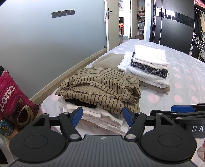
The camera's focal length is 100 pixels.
depth of the surface at (46,44)
3.4 ft.

Between the surface at (80,30) and the surface at (143,116), which is at greater depth?
The surface at (80,30).

depth of the surface at (106,50)
7.0 ft.

How far is the surface at (99,51) from the surface at (80,30)?
2.2 ft.

What's the camera's distance to the surface at (92,11)?
4.6 ft.

